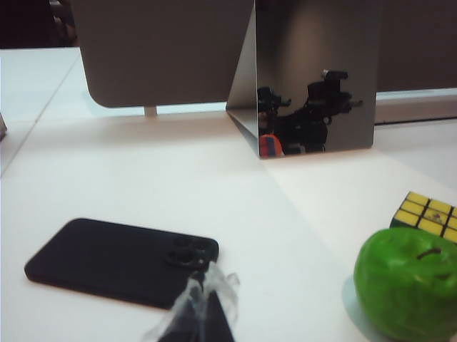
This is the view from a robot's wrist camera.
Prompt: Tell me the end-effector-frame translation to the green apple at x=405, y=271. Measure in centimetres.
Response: Measured from the fingertips in the gripper frame, the green apple at x=405, y=271 lies 12.0 centimetres right, 8.1 centimetres down and 9.2 centimetres forward.

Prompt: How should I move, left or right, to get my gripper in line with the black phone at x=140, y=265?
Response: Should be left.

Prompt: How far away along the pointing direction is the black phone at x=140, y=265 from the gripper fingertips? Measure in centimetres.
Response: Estimated 15.0 centimetres.

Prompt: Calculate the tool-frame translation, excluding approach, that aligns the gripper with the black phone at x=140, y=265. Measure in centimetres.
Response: The gripper should go 7.7 centimetres left and 13.6 centimetres down.

